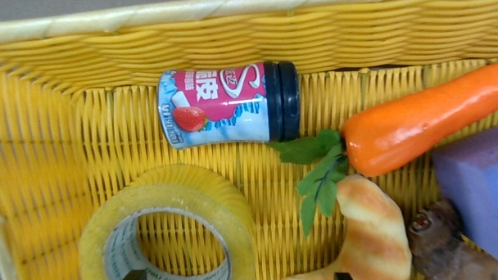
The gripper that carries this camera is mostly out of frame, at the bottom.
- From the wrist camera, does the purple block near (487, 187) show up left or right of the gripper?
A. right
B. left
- A.
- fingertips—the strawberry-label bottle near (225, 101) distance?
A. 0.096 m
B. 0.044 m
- A.
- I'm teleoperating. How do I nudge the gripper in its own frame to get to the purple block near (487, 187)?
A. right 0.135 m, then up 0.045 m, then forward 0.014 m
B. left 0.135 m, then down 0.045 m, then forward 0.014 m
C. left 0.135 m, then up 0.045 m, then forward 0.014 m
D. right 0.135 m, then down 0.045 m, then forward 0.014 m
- A.
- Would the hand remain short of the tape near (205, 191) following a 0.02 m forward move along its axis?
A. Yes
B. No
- A.
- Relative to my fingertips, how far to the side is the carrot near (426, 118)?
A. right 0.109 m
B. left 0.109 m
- A.
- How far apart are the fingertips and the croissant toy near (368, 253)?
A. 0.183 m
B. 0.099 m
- B.
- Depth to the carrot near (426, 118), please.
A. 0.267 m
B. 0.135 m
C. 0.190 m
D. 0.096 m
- C.
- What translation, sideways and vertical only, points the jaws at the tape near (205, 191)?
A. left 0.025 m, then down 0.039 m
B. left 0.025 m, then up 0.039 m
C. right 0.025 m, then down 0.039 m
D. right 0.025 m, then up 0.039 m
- B.
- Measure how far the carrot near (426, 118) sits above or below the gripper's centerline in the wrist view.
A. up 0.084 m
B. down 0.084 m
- A.
